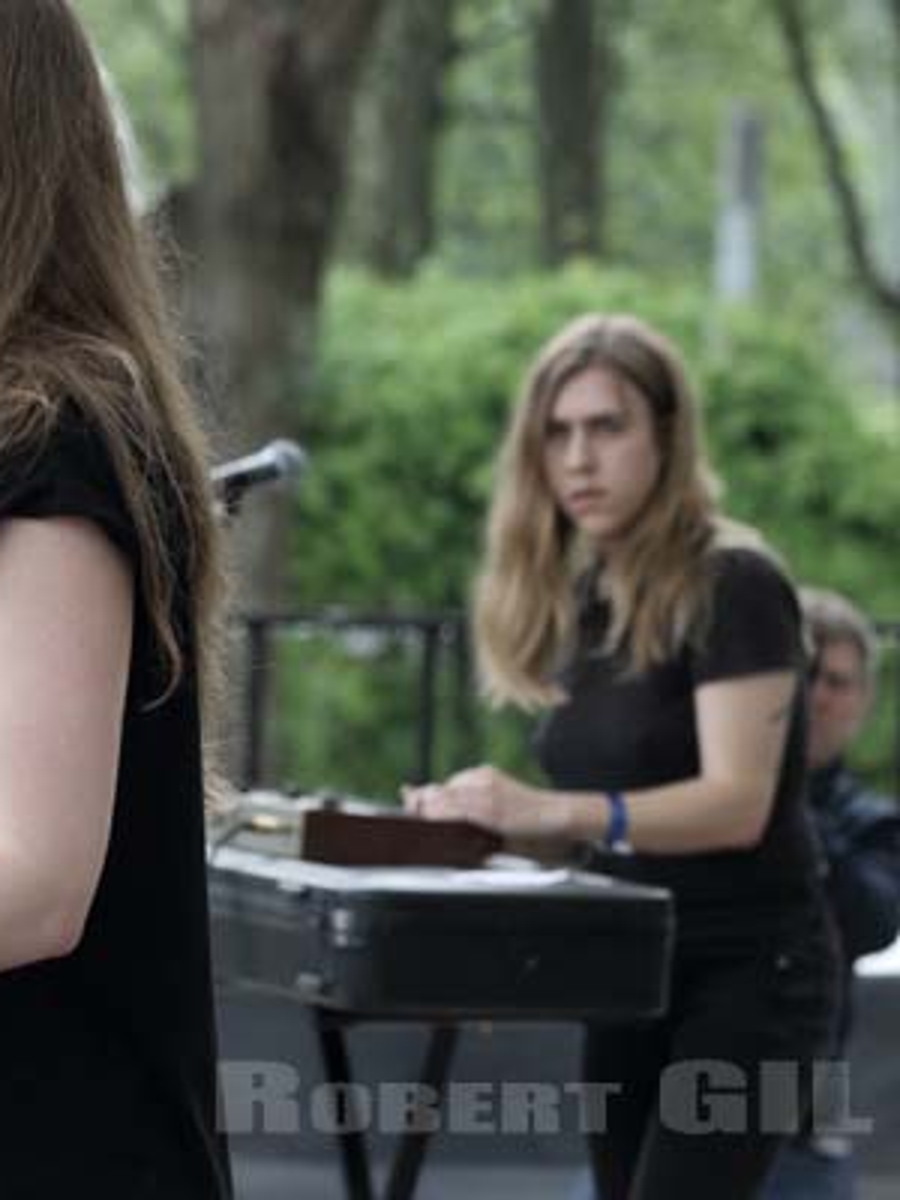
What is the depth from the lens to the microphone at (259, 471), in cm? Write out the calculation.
Edge pixels: (215, 496), (300, 444)
Physical span across the view ≈ 12.9 cm
Span in pixels = √((300 − 215)² + (496 − 444)²) = 100 px
Focal length ≈ 5260 px
Distance = focal length × physical span ÷ span in pixels = 5260 × 12.9 ÷ 100 = 678.5 cm
